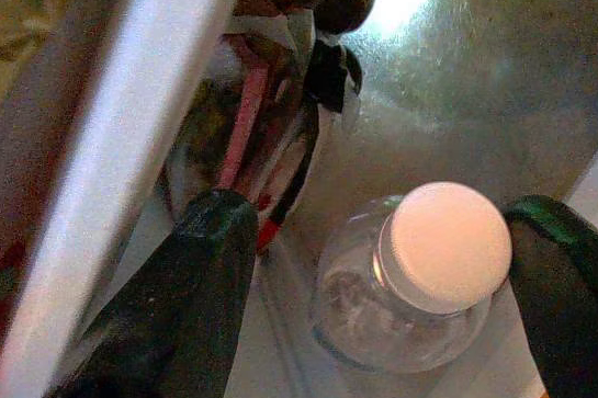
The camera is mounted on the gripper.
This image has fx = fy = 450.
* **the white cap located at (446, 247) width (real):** 2.8 cm
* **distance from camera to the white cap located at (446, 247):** 9.1 cm
